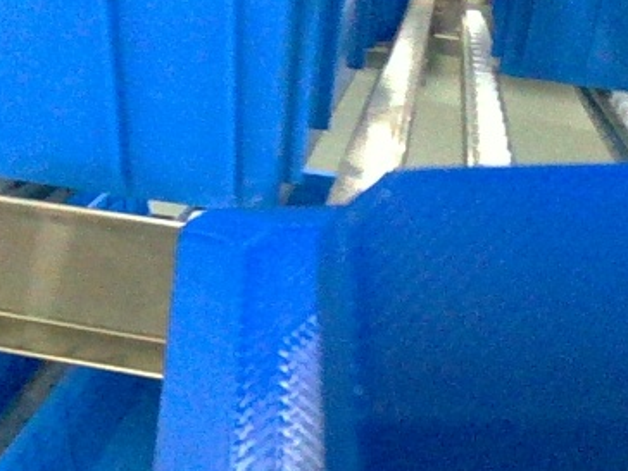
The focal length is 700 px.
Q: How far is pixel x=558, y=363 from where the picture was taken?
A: 60 mm.
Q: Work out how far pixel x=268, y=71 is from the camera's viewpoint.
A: 344 mm.
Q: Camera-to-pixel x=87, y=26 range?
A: 343 mm.
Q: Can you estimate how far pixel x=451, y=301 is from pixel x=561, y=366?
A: 11 mm.
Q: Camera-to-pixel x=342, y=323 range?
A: 62 mm.
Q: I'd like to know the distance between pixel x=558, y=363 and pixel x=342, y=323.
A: 19 mm.
